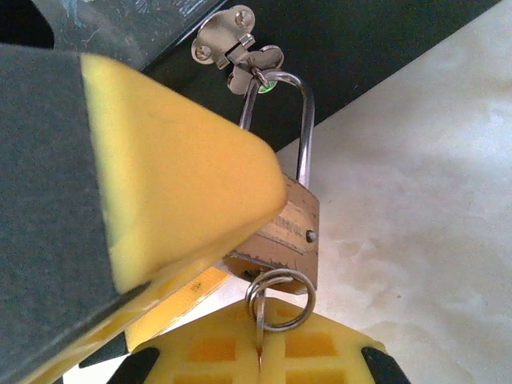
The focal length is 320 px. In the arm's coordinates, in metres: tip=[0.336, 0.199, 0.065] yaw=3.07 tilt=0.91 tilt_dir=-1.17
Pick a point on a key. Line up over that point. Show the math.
Key: pixel (258, 320)
Spot straight below the gripper: (319, 310)
Offset right in the picture: about 0.013 m (as if seen from straight overhead; perspective puts the point's pixel left of the landing spot)
Offset up in the picture: about -0.001 m
Picture right, in the arm's axes = (cos(yaw), sin(yaw)) = (cos(3.07), sin(3.07)) = (-0.997, 0.072)
Picture up, in the arm's axes = (-sin(yaw), cos(yaw)) = (-0.072, -0.997)
Move = offset right * picture right + offset up * picture up = 0.013 * (-0.997, 0.072) + (-0.001) * (-0.072, -0.997) = (-0.013, 0.002) m
New position = tip + move = (0.336, 0.199) + (-0.013, 0.002) = (0.323, 0.201) m
Distance to move = sqrt((-0.013)^2 + 0.002^2) = 0.013 m
Already lined up (within 0.02 m)? 0.013 < 0.02, so yes
